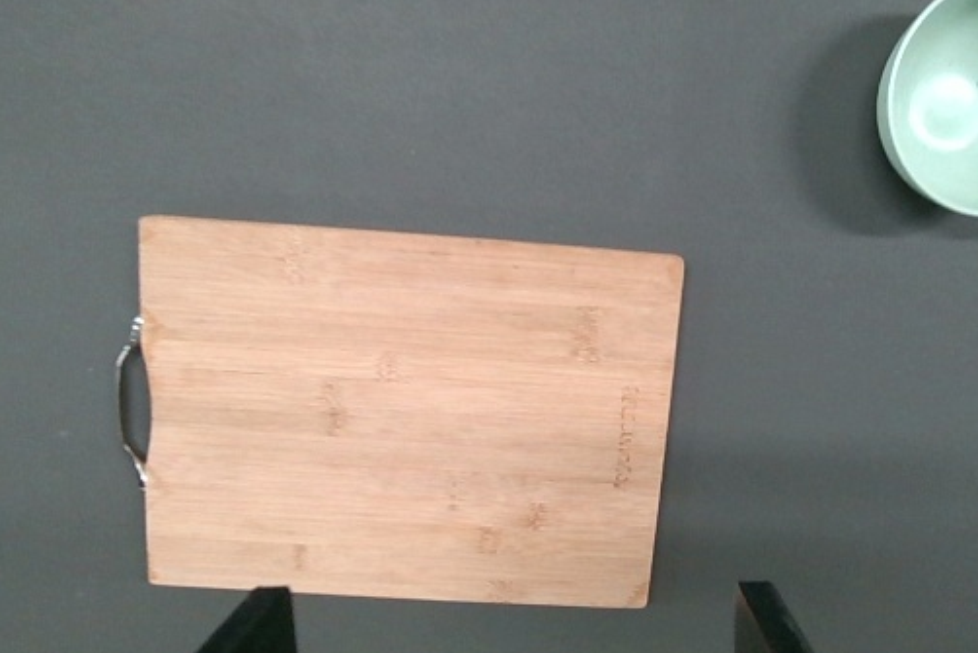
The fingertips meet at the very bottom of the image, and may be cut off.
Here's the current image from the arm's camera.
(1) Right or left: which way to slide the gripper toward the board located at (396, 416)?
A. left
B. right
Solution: A
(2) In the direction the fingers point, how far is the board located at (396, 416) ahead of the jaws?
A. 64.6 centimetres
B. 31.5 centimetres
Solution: B
